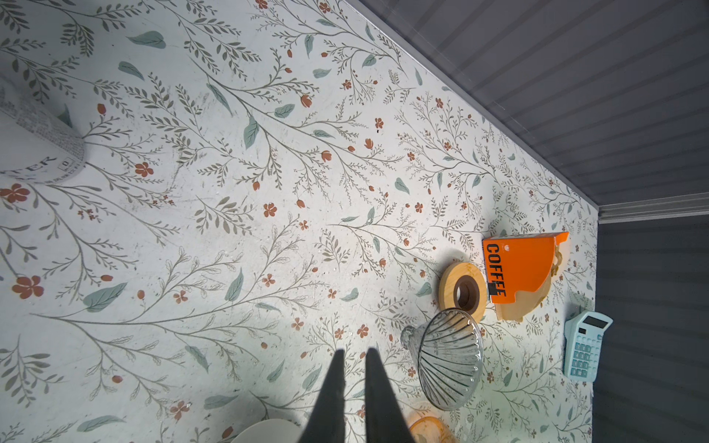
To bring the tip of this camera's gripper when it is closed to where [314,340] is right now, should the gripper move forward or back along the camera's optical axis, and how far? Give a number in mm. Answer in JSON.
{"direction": "forward", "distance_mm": 221}

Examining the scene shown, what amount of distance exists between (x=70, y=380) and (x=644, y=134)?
0.918 m

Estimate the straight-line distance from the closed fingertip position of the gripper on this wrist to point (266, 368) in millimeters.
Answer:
243

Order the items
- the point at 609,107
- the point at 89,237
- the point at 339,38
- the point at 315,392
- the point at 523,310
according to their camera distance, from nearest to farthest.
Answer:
the point at 89,237 < the point at 315,392 < the point at 339,38 < the point at 523,310 < the point at 609,107

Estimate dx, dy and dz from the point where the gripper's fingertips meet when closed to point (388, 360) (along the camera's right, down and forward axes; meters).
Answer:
(0.050, 0.136, 0.265)

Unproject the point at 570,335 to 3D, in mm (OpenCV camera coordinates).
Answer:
(476, 234, 549)

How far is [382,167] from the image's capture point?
15.32 inches

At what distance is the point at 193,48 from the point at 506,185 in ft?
1.875

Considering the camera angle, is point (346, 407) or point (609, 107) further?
point (609, 107)

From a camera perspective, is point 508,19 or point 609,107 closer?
point 508,19

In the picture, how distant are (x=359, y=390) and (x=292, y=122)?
34.6 cm

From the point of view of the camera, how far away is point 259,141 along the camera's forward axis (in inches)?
12.21

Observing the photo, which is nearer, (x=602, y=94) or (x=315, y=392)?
(x=315, y=392)

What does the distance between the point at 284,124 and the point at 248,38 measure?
0.108 m

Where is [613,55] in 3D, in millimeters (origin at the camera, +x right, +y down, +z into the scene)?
(403, -243, 388)

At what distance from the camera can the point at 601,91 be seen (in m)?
0.443

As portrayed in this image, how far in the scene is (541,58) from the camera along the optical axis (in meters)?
0.424

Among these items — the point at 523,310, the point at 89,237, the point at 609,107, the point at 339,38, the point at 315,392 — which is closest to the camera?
the point at 89,237

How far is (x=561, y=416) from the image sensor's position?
52.7 cm

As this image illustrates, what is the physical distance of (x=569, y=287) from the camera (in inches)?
23.41

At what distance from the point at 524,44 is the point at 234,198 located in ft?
1.654

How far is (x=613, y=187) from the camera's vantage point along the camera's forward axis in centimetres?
66.1

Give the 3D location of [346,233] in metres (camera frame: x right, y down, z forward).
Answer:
(-0.012, 0.015, 0.350)

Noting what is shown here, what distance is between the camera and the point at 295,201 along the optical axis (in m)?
0.323

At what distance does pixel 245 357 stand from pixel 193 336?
0.058m

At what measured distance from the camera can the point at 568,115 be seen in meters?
0.506

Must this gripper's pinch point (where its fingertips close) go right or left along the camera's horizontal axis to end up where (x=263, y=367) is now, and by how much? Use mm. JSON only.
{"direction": "left", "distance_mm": 104}
